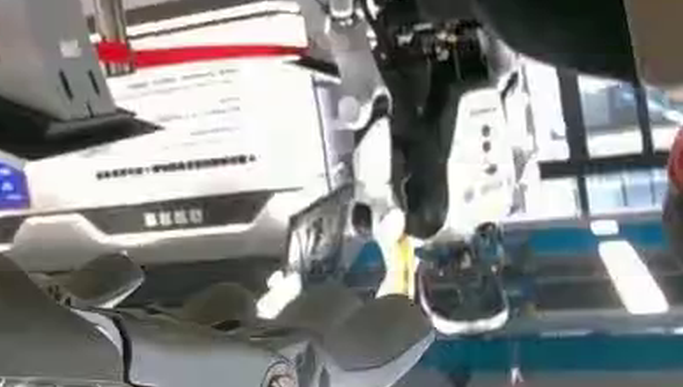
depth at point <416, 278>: 2.5 m
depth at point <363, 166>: 2.1 m
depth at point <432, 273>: 2.5 m
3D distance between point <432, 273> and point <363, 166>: 0.5 m
